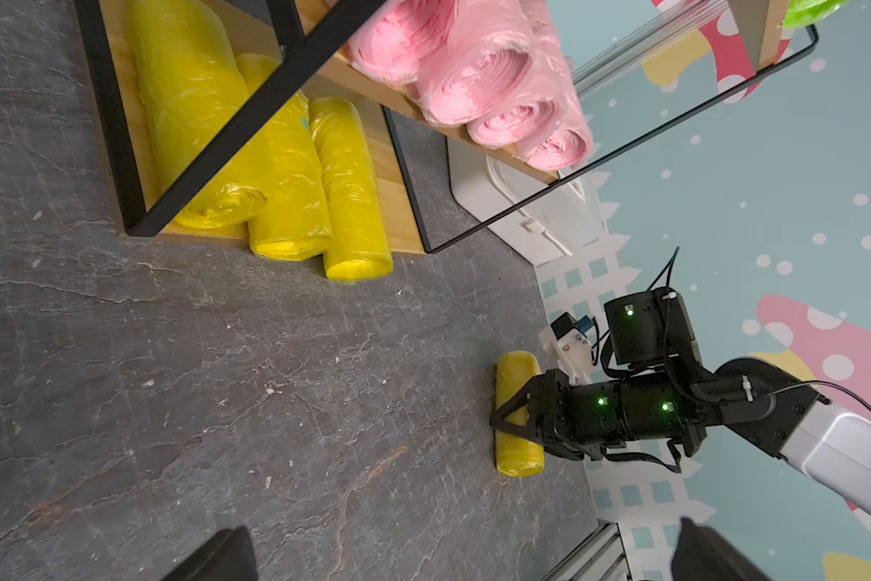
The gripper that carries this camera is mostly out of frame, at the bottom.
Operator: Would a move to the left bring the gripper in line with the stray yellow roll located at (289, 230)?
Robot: Yep.
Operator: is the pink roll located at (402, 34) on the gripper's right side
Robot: Nope.
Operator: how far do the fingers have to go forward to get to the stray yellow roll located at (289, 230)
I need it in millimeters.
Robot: 215mm.
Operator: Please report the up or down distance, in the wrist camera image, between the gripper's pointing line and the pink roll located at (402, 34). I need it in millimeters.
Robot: Up by 102mm.
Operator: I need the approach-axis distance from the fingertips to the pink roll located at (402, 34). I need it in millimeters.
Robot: 152mm.
